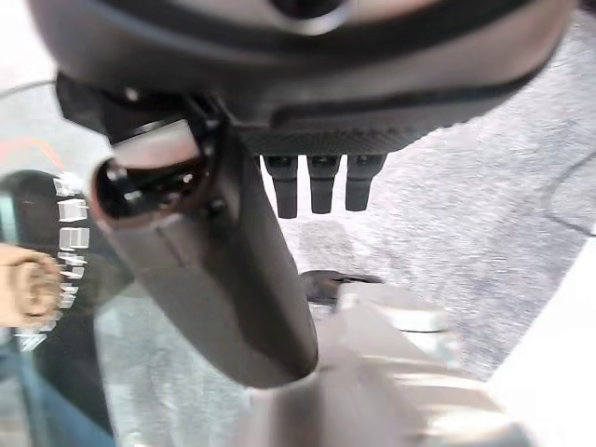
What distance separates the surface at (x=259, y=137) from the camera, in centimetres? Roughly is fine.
Depth: 7 cm.
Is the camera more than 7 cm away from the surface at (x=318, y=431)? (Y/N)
Y
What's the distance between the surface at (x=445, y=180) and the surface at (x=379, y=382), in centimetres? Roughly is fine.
roughly 58 cm
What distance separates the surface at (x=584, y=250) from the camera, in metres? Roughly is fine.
0.56 m, roughly.
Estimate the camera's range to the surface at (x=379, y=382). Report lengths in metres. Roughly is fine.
Depth: 0.14 m.
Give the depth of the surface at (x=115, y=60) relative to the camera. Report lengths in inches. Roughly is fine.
Roughly 2 in.
